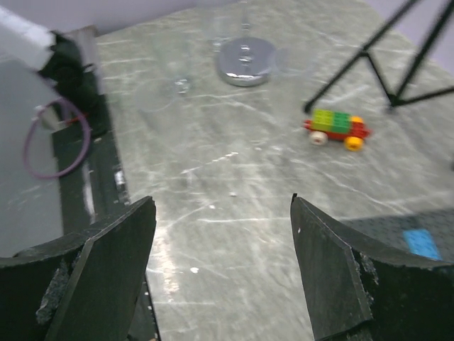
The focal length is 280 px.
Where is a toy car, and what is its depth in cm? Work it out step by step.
Location: (330, 124)
Edge pixels: (304, 124), (369, 135)
Apparent size = sqrt((369 - 304)^2 + (135 - 124)^2) = 66 px
Physical size: about 11.8 cm
Distance from the camera = focal length * physical size / apparent size = 280 * 11.8 / 66 = 50.1 cm
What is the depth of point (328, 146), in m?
0.524
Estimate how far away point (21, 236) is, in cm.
47.6
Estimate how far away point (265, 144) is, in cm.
53.5
